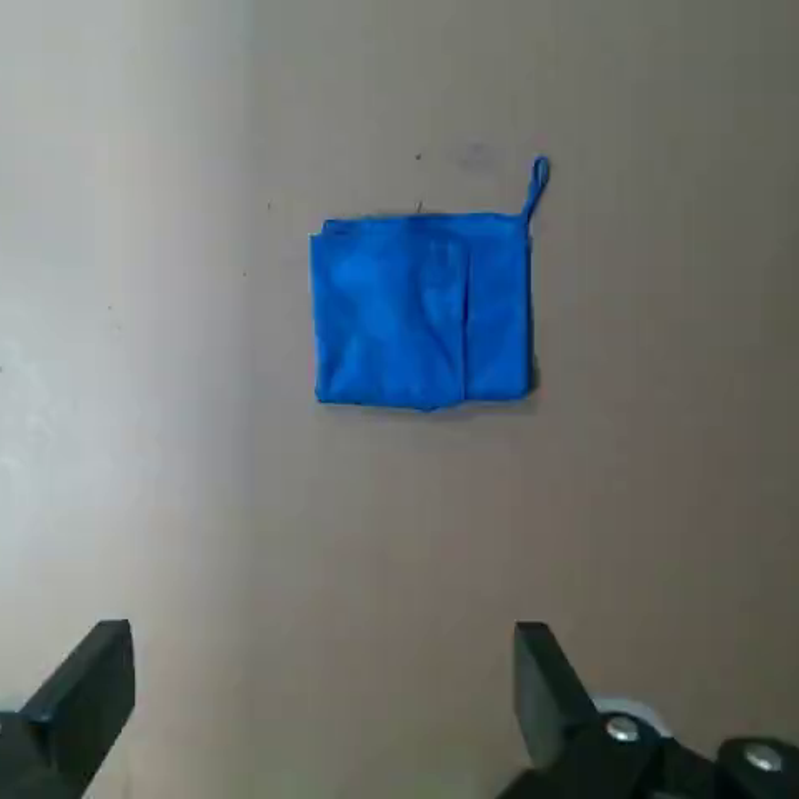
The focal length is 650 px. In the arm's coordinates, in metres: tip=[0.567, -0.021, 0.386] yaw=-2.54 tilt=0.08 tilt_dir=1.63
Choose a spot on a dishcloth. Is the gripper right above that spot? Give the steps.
Dishcloth: at (420, 315)
Spot straight below the gripper: (372, 386)
Gap right in the picture ≈ 0.036 m
Gap up in the picture ≈ 0.056 m
Picture right, in the arm's axes = (cos(yaw), sin(yaw)) = (cos(-2.54), sin(-2.54)) = (-0.824, -0.566)
Picture up, in the arm's axes = (-sin(yaw), cos(yaw)) = (0.566, -0.824)
Move = gap right × picture right + gap up × picture up = 0.036 × (-0.824, -0.566) + 0.056 × (0.566, -0.824) = (0.002, -0.067) m
Goal = tip + move = (0.567, -0.021) + (0.002, -0.067) = (0.569, -0.088) m
Length of the move = √(0.002² + (-0.067)²) = 0.067 m
Lined up (within 0.02 m)? 0.067 ≥ 0.02, so no
